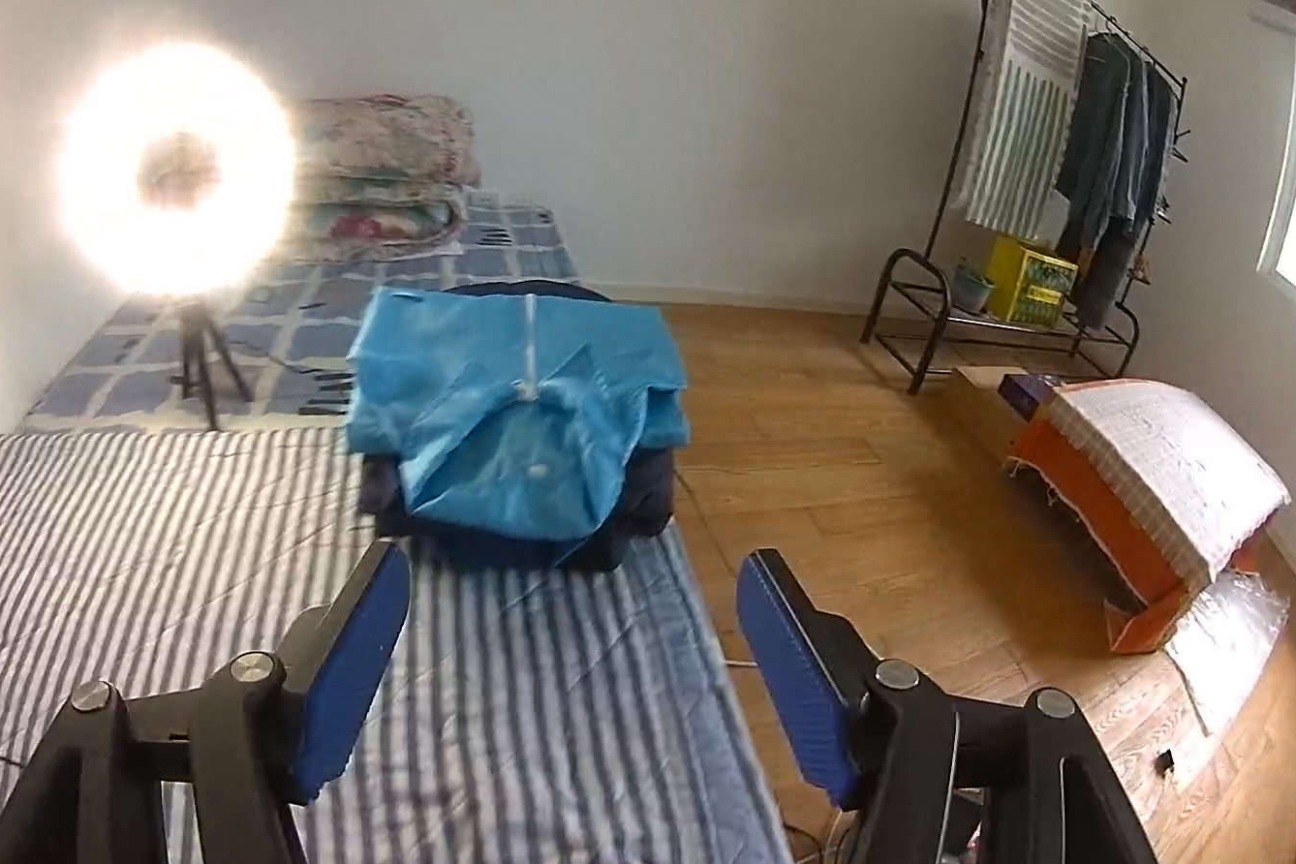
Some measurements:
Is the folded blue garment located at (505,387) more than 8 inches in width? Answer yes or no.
yes
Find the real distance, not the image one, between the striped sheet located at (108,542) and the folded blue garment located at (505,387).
approx. 23.4 inches
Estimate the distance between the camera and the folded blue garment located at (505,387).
approx. 22.5 inches
